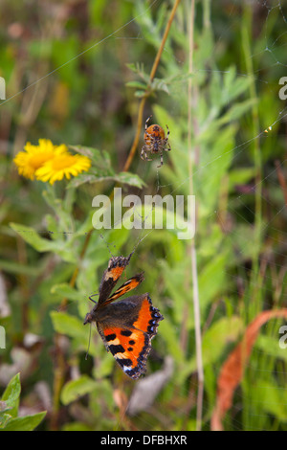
the small tortoiseshell butterfly at (124, 319) distance from viewpoint: 24.0 centimetres.
Distance (the spider at (155, 142), the small tortoiseshell butterfly at (124, 319)): 7.2 centimetres.
distance the spot at (257, 386) to the spot at (209, 168): 11.2 centimetres.
more remote of the spot at (41, 319) and the spider at (155, 142): The spot at (41, 319).
depth reading for the spot at (209, 168): 35.8 centimetres.
distance from the spot at (129, 329) to the spot at (41, 319): 15.6 centimetres.
less depth (the spot at (129, 329) vs the spot at (257, 386)): The spot at (129, 329).
